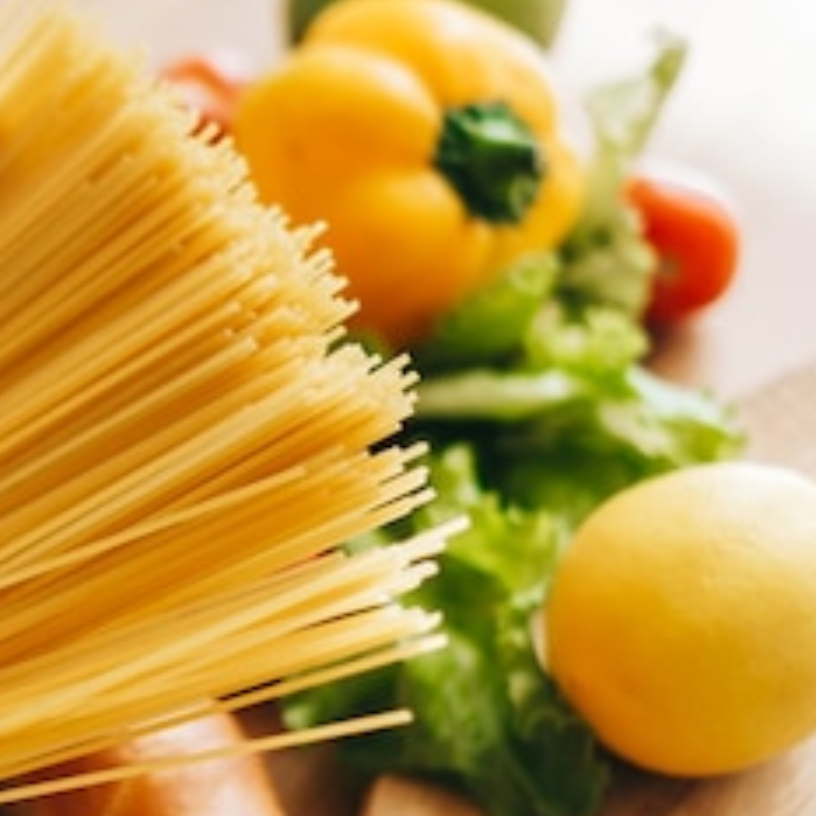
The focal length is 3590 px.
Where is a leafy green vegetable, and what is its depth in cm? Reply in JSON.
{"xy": [527, 495], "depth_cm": 77.6}
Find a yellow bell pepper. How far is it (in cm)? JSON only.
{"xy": [411, 152], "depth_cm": 79.6}
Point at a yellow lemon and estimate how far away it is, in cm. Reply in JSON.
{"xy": [716, 618], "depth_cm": 69.6}
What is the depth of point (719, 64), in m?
0.909
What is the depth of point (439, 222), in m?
0.792
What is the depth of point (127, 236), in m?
0.656
